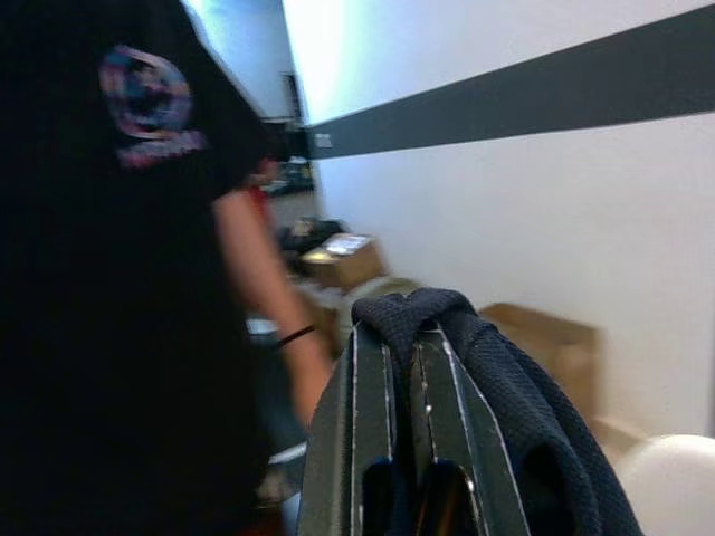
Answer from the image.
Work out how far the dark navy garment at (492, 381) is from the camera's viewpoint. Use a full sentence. Relative to the camera, the dark navy garment at (492, 381) sits at a depth of 8.9 centimeters.
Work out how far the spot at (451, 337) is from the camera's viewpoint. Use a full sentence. Relative to the camera, the spot at (451, 337) sits at a depth of 10.1 centimeters.
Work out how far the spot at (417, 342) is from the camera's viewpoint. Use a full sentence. Relative to the camera, the spot at (417, 342) sits at a depth of 8.8 centimeters.
